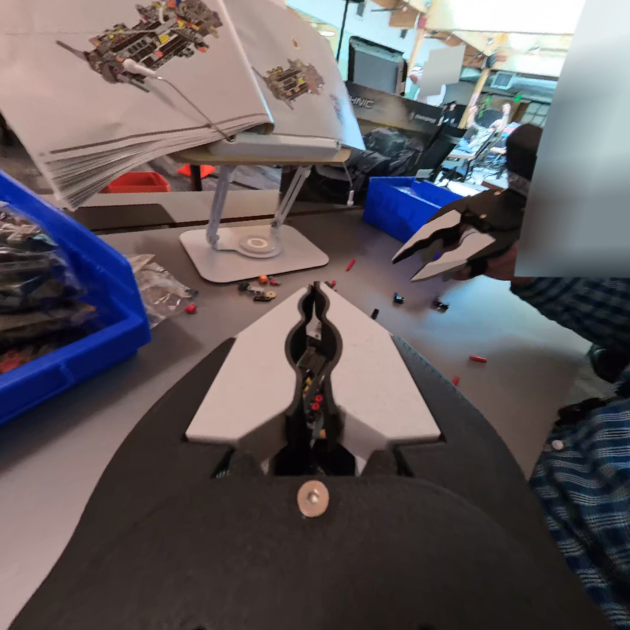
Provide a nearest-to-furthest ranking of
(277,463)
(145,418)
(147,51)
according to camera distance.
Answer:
(145,418)
(277,463)
(147,51)

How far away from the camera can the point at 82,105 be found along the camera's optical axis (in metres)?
0.21

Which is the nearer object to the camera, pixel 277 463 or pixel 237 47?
pixel 277 463

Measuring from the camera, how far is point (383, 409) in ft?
0.23

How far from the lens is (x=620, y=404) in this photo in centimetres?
24.3

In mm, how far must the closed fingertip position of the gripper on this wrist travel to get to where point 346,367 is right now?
77

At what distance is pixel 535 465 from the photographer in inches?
10.18

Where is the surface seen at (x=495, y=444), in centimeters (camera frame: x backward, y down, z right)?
(-6.2, 3.0, 4.2)

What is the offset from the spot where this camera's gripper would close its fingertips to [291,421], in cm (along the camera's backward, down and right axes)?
(8.1, 4.4, -0.6)

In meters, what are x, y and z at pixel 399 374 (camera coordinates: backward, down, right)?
(-0.080, 0.018, 0.026)

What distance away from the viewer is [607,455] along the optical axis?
0.703 feet

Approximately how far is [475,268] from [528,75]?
7.11 metres

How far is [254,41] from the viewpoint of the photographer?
0.33 meters

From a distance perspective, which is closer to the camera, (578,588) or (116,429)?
(578,588)

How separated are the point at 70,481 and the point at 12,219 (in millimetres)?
194

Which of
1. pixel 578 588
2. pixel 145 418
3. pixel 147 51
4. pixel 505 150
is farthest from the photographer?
pixel 505 150

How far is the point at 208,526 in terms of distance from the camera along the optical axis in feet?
0.15

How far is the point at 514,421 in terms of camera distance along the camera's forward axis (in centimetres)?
29.3

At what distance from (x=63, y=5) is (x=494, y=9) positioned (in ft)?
23.20

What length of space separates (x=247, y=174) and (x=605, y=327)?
3785 millimetres

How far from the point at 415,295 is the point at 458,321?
0.08 meters

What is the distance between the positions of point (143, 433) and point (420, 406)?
0.07 meters

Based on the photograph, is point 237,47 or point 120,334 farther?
point 237,47

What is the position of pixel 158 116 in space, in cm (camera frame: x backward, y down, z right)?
(-24.4, -18.3, -14.4)

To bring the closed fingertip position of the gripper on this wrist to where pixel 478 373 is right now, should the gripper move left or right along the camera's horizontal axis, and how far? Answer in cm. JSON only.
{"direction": "right", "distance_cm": 21.0}

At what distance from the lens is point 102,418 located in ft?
0.70

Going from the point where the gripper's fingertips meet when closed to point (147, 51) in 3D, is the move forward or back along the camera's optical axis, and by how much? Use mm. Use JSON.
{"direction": "forward", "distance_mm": 91}
